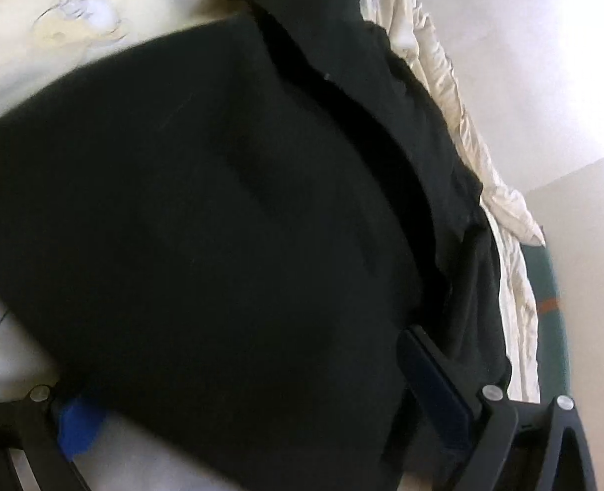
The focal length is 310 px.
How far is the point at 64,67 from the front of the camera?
6.3 cm

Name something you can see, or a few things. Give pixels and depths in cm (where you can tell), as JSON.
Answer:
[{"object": "cream sheet", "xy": [464, 120], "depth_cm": 75.1}, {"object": "black pants", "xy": [215, 228]}, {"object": "pale wall", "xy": [538, 45]}]

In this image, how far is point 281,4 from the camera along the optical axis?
0.454ft

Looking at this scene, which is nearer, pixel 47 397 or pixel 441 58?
pixel 47 397

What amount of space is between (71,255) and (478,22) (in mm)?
1552

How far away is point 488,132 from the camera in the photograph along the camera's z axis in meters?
1.275

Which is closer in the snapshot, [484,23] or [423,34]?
[423,34]

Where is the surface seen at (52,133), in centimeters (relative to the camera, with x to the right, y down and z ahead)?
(-6.7, -3.1, 5.8)

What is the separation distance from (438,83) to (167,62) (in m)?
0.898

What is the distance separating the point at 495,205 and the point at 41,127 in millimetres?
1085

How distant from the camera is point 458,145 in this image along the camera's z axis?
0.769m

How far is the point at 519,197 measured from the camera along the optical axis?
89.4 cm

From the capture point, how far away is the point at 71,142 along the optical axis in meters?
0.063

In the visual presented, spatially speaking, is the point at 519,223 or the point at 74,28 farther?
the point at 519,223

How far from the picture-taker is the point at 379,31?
379mm

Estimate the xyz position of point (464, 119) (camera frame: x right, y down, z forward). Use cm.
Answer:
(48.5, -35.9, 75.1)

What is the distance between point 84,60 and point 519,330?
3.490 ft

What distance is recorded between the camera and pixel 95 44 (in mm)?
72
